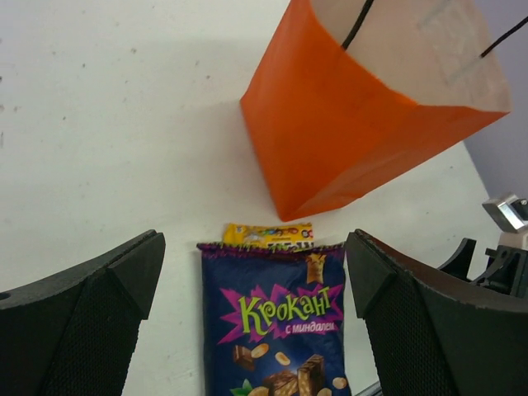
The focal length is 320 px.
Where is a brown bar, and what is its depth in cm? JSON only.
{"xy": [310, 373], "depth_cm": 35.2}
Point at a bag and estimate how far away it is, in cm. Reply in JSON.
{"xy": [340, 121], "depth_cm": 27.9}
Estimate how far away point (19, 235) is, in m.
0.334
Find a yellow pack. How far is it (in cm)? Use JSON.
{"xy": [295, 237], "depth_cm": 43.4}
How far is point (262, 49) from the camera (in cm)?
55.1
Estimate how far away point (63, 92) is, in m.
0.396
